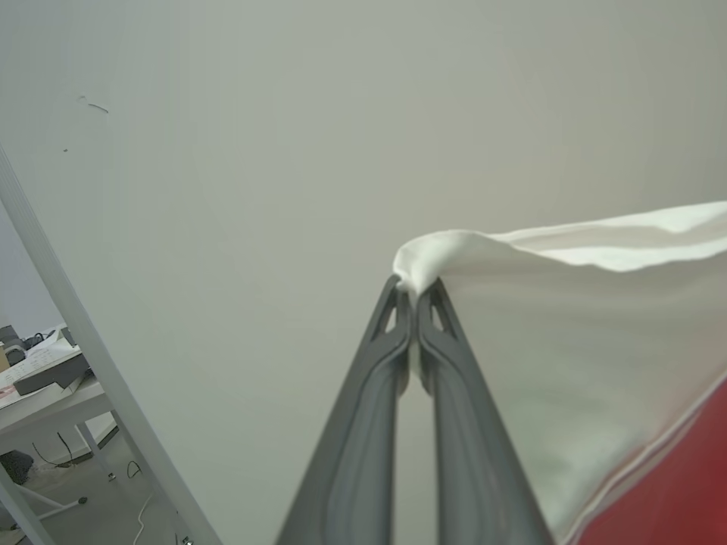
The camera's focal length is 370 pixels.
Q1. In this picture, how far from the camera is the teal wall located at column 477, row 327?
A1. No teal wall visible

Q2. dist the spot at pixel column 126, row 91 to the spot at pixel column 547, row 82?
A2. Around 0.442 metres

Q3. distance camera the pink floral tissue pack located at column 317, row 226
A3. No pink floral tissue pack visible

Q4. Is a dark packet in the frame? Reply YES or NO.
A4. NO

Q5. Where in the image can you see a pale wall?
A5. column 255, row 151

